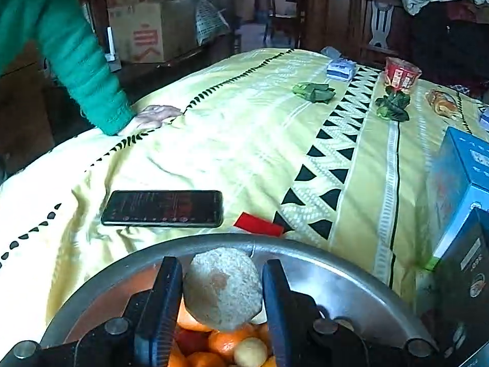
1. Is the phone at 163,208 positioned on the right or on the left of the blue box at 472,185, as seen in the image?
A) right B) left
B
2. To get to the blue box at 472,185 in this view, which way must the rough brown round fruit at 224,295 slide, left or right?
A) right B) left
A
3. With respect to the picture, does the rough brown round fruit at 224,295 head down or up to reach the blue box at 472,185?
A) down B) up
B
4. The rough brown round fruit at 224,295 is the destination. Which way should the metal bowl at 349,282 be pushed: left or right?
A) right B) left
B
